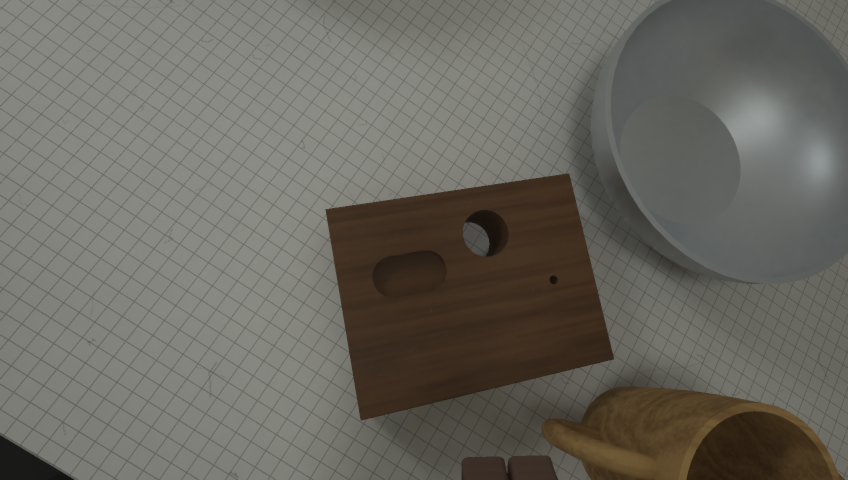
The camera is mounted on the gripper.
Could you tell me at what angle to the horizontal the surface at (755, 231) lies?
around 37 deg

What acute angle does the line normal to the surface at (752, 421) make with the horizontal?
around 2 deg

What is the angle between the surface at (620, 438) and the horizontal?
around 85 deg

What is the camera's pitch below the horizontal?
around 77 deg

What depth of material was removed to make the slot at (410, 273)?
around 0.5 cm

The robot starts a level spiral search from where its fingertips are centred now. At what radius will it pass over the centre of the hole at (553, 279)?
around 8.7 cm

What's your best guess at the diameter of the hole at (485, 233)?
around 2.4 cm

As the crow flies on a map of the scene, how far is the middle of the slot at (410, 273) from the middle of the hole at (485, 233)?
around 4.4 cm

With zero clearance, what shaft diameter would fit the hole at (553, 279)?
around 0.5 cm

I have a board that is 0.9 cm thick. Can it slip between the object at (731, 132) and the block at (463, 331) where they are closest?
yes

